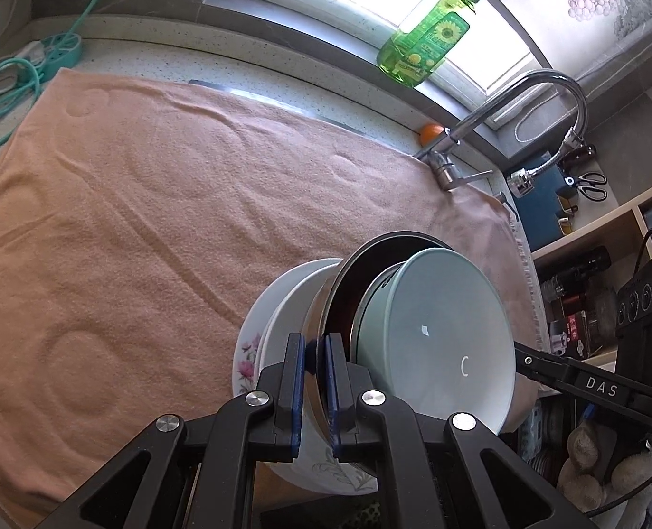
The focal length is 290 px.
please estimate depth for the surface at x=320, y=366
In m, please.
0.114

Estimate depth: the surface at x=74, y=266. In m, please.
0.162

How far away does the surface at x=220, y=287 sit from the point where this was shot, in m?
0.222

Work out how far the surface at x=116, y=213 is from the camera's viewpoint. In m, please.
0.191

